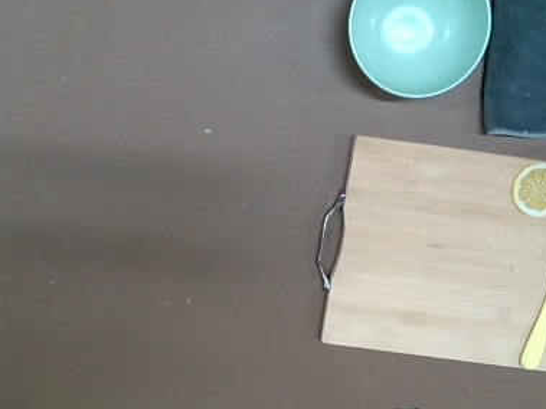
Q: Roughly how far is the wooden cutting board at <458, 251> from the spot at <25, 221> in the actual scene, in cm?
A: Around 48 cm.
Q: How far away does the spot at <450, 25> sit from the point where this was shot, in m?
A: Around 0.55 m.
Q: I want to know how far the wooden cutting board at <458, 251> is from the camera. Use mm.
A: Around 610 mm.
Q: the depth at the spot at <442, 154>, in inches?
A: Around 23 in.
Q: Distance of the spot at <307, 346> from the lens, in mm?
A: Around 642 mm.
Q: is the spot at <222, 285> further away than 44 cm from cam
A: Yes.
